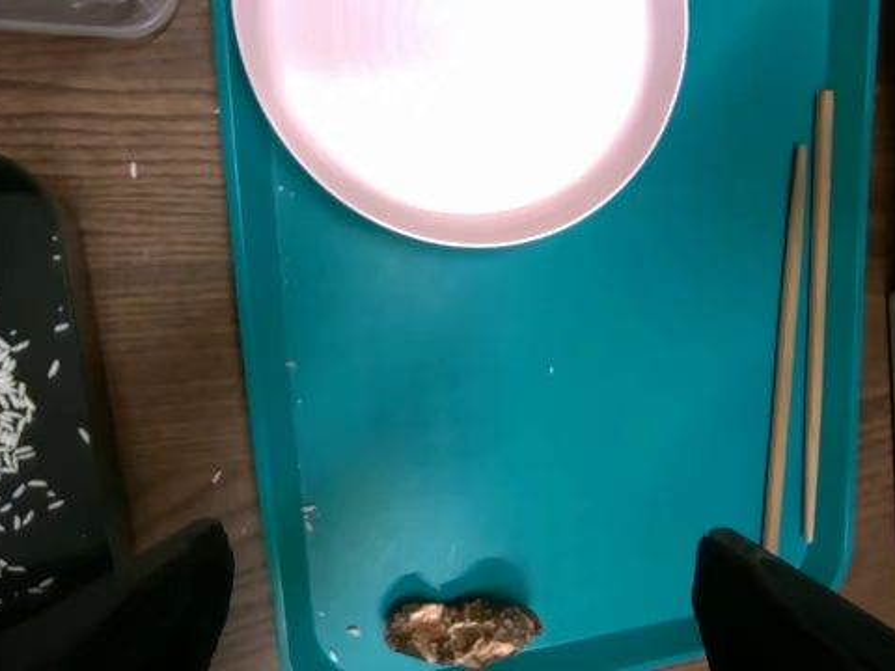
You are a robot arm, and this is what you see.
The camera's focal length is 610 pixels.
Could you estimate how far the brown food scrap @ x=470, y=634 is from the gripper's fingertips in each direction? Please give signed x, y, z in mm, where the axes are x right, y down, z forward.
[3, 102, 179]
